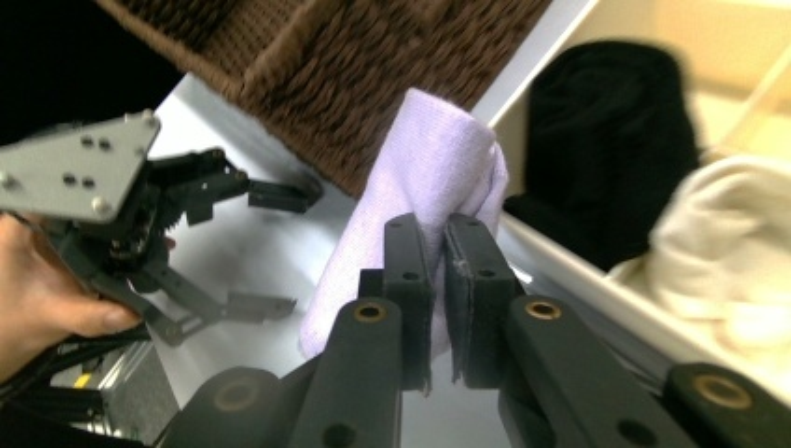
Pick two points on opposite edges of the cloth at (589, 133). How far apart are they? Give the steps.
True size ≈ 5.5 cm
Edges: (531, 98), (674, 185)
Apparent size = √((674 - 531)² + (185 - 98)²) = 167 px
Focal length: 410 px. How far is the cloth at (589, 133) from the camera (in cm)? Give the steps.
Distance from the camera = focal length · true size / apparent size = 410 · 5.5 / 167 = 13.5 cm
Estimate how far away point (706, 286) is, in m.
0.12
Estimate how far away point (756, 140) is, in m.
0.17
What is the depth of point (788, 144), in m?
0.17
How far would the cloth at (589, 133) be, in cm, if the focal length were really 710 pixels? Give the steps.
Distance from the camera = focal length · true size / apparent size = 710 · 5.5 / 167 = 23.4 cm
